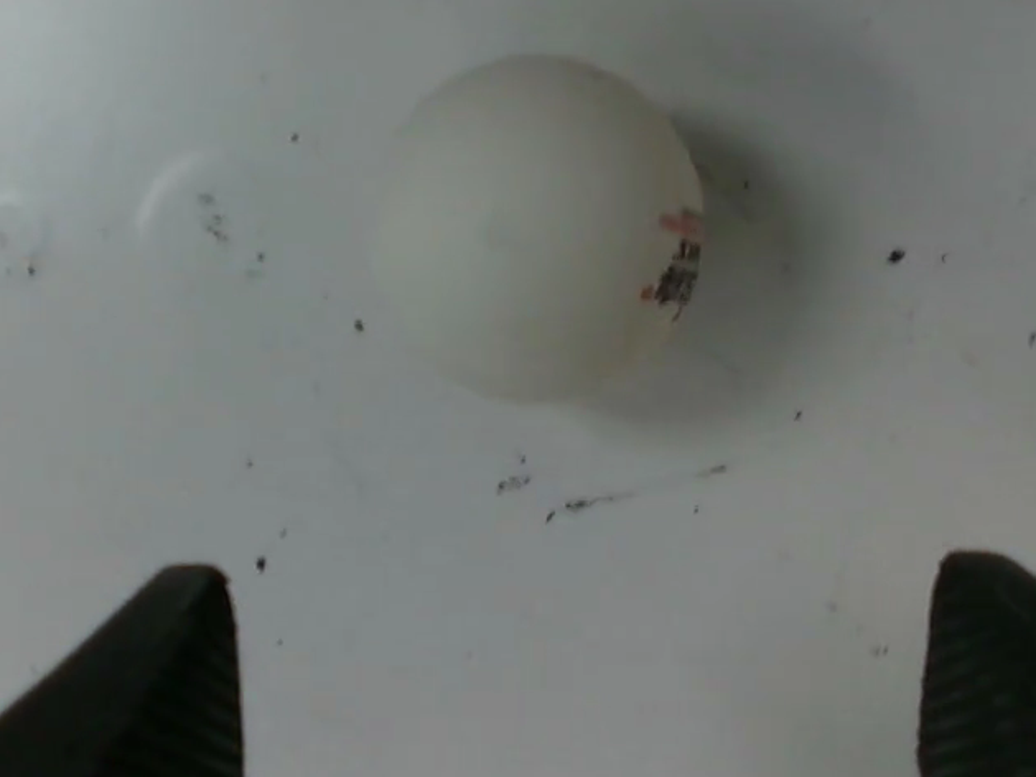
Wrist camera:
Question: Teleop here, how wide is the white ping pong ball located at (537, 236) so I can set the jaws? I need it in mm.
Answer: ~37 mm.

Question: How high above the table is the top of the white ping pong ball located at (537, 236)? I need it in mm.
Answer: ~39 mm.

